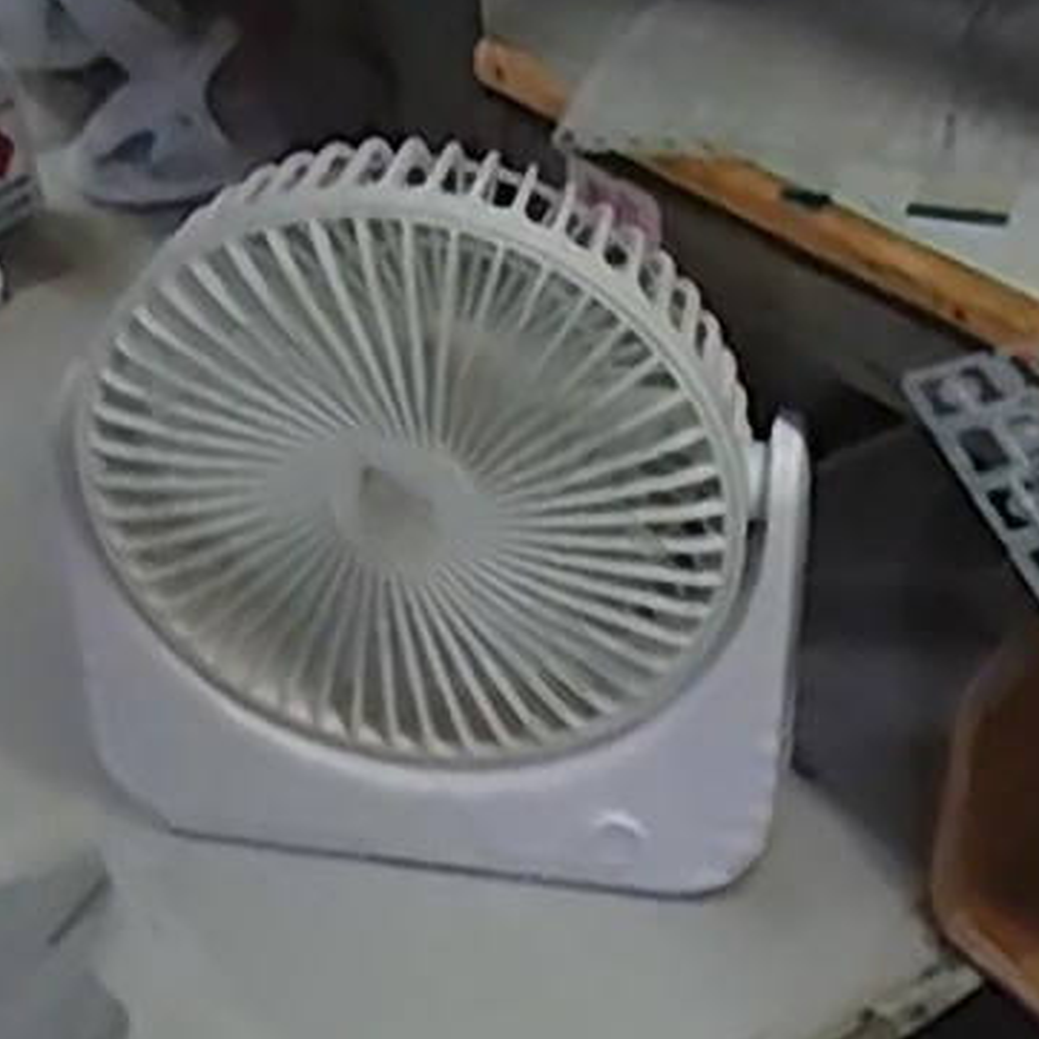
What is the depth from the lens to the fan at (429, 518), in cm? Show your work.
Edges: (420, 140), (420, 866)
Real size across the view ≈ 18.5 cm
Size in pixels = 866 - 140 = 726 px
Focal length ≈ 1890 px
Depth = focal length · real size / size in pixels = 1890 · 18.5 / 726 = 48.2 cm
